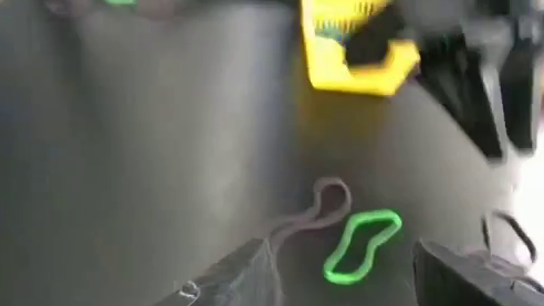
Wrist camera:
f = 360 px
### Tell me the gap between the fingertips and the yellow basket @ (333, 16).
40.2 centimetres in a straight line.

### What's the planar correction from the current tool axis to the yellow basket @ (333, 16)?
It's 1.1 centimetres to the right and 10.9 centimetres up in the gripper's frame.

